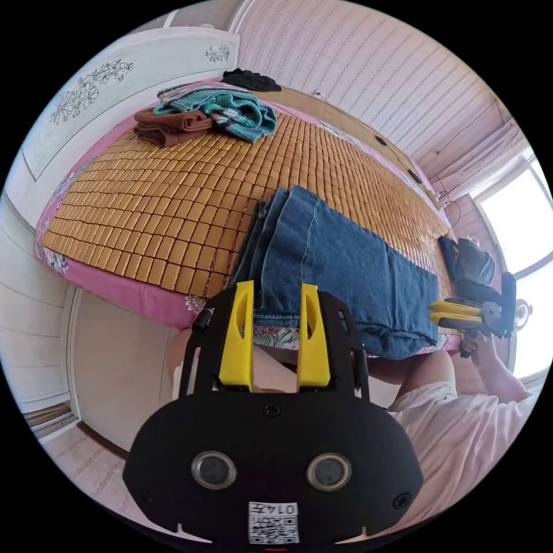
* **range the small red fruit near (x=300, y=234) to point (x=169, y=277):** Small red fruit not visible
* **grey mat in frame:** False
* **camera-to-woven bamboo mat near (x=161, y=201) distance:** 239 millimeters
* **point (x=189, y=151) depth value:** 293 millimeters
